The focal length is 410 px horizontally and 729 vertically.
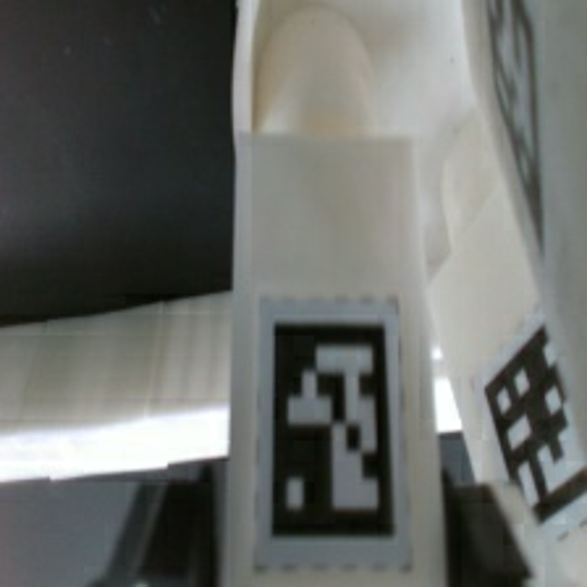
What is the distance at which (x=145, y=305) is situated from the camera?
169 mm

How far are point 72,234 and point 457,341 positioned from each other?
0.134 meters

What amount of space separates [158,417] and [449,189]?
0.107 metres

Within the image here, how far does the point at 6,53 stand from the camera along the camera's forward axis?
12.1 centimetres

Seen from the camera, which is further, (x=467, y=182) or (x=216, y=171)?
(x=216, y=171)

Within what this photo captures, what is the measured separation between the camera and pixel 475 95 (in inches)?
4.51

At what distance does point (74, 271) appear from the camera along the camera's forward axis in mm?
161

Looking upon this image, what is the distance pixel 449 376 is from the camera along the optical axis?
112mm

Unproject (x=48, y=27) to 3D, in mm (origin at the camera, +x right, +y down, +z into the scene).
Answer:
(-71, -42, 118)

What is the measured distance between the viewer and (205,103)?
0.128m

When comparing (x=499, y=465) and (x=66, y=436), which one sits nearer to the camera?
(x=499, y=465)

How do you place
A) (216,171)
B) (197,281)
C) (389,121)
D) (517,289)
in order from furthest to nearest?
(197,281), (216,171), (389,121), (517,289)

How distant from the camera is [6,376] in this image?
166 mm

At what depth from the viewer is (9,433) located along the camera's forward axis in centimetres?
15.6

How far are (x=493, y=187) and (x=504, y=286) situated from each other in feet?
0.049

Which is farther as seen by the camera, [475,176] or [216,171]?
[216,171]

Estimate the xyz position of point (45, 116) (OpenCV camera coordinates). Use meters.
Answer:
(-0.079, -0.030, 0.131)

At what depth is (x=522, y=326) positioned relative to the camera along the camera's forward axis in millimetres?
95

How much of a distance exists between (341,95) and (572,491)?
0.215 feet

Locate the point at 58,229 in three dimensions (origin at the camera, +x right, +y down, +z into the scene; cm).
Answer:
(-8.7, -1.2, 15.2)

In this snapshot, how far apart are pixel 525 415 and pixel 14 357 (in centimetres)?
18.3

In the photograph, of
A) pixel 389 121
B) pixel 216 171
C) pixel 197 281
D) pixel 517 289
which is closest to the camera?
pixel 517 289
